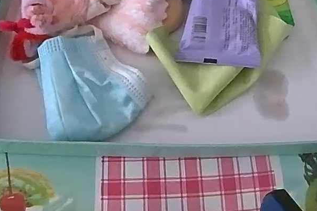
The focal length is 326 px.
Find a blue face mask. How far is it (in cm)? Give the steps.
Pixel: (90, 92)
Edges: (42, 92), (143, 75)
Apparent size = √((143 - 42)² + (92 - 75)²) = 102 px
Physical size ≈ 7.0 cm
Depth = focal length × physical size / apparent size = 326 × 7.0 / 102 = 22.4 cm
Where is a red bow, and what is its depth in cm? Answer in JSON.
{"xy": [18, 34], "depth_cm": 23.8}
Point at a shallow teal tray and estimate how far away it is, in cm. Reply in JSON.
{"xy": [169, 149], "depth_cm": 20.8}
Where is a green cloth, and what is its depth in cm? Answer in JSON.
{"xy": [201, 76], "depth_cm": 22.6}
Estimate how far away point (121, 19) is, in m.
0.24
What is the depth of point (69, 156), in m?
0.22
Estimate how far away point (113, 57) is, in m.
0.24
